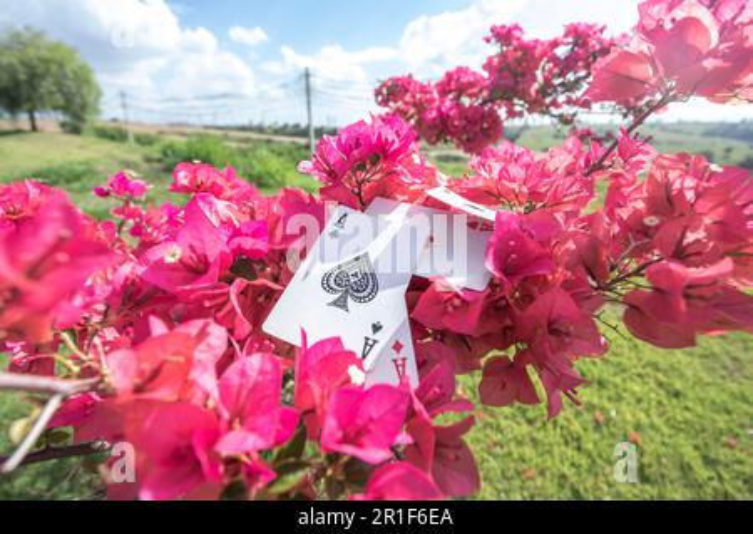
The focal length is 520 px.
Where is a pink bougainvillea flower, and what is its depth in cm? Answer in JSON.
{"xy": [370, 163], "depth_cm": 31.1}
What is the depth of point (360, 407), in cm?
26.7
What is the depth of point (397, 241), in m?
0.294
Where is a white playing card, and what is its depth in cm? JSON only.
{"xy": [350, 283], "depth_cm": 28.8}
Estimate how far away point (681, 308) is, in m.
0.276
